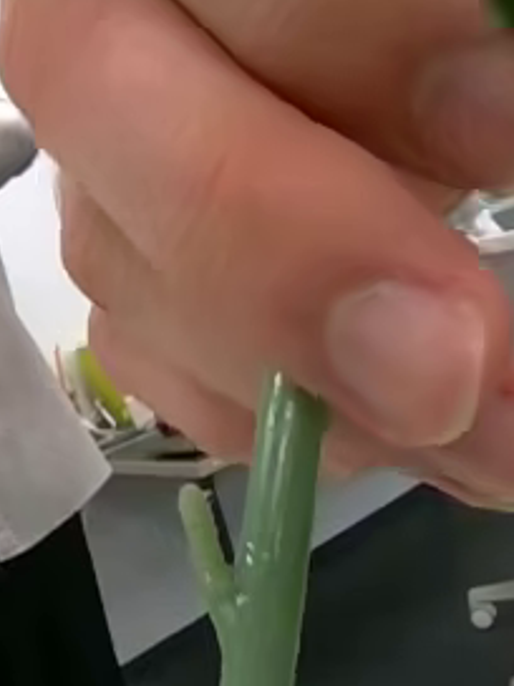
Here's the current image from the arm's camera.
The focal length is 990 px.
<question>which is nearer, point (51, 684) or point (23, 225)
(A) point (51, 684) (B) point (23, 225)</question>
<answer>(A)</answer>
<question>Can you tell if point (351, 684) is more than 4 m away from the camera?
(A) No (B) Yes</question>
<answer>(A)</answer>
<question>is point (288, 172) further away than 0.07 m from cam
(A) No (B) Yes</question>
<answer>(B)</answer>
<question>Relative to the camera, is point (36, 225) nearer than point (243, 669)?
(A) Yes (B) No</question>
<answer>(B)</answer>
